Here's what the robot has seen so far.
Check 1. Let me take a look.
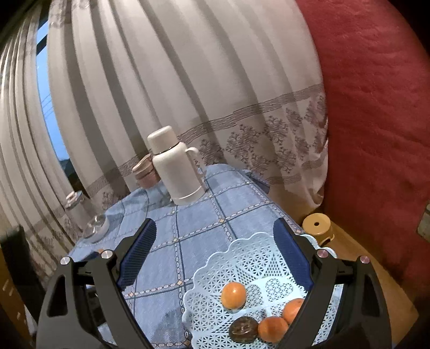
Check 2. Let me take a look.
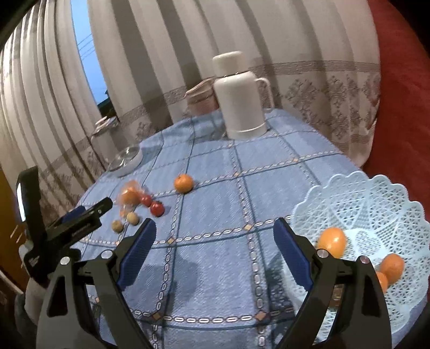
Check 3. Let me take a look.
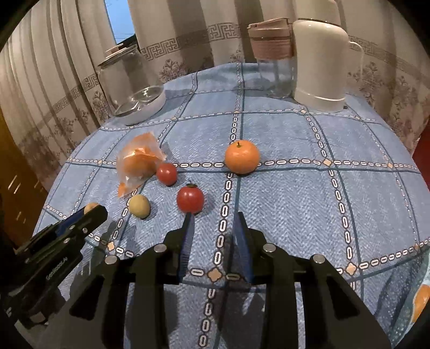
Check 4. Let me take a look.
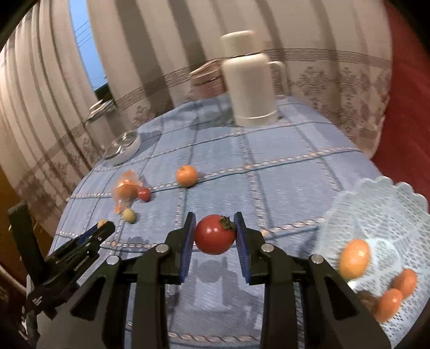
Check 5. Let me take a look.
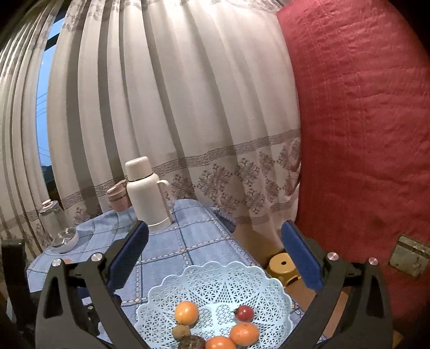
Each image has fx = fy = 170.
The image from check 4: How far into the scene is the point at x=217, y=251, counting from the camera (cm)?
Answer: Depth: 10.7cm.
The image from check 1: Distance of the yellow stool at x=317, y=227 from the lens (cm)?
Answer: Maybe 86.2cm.
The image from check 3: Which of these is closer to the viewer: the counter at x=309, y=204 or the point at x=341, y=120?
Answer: It looks like the counter at x=309, y=204 is nearer.
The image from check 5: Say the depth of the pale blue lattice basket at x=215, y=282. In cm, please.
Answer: About 24.9cm from the camera.
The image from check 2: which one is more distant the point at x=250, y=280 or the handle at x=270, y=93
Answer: The handle at x=270, y=93 lies farther out.
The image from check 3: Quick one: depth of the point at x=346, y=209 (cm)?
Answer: 12.9cm or so.
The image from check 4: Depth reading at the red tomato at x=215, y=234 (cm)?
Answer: The depth is 10.4cm.
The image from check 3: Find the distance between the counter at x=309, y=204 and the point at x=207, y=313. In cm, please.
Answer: Estimated: 14.1cm.
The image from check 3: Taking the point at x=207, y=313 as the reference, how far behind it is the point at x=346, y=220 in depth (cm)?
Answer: 2.1cm, approximately.
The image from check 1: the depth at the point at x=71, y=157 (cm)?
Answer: 54.5cm.
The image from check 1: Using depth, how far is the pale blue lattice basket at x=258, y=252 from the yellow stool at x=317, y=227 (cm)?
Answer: I'd say 87.5cm.
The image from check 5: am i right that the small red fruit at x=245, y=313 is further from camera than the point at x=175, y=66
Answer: No
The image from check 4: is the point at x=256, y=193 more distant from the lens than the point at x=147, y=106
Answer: No
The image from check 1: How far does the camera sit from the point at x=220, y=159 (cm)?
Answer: Estimated at 78.2cm.
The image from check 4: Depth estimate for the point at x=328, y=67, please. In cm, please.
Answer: Looks like 44.8cm.
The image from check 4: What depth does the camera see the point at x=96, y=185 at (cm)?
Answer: 40.7cm.
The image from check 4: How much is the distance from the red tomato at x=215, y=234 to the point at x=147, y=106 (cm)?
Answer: It's about 65.5cm.
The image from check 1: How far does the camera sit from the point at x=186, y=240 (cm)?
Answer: It's about 37.6cm away.
